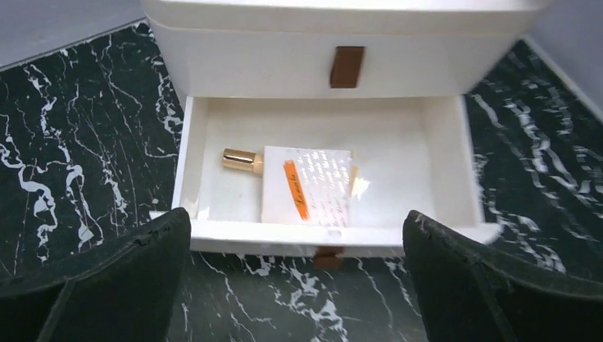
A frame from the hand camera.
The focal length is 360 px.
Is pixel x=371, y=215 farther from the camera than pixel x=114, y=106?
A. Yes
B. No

B. No

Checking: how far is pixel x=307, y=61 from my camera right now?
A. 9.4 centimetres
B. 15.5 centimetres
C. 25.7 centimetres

C. 25.7 centimetres

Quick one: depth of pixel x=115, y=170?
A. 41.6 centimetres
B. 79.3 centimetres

A. 41.6 centimetres

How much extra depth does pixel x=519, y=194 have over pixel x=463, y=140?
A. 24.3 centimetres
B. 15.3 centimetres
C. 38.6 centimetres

B. 15.3 centimetres

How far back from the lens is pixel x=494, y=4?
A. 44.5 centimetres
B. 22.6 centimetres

B. 22.6 centimetres

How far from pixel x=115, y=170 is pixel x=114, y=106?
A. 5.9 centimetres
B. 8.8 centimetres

B. 8.8 centimetres

